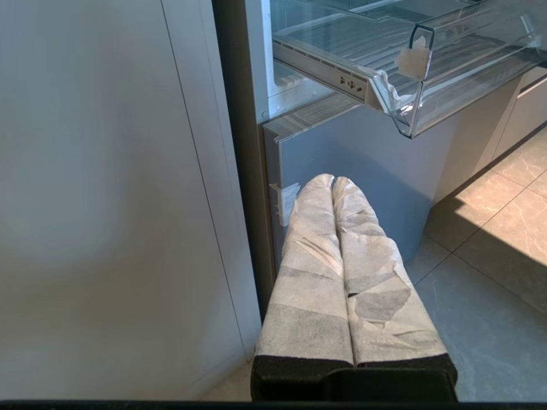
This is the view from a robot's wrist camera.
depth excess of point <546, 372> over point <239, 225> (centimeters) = 27.1
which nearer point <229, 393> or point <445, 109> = point <445, 109>
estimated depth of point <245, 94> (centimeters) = 59.5
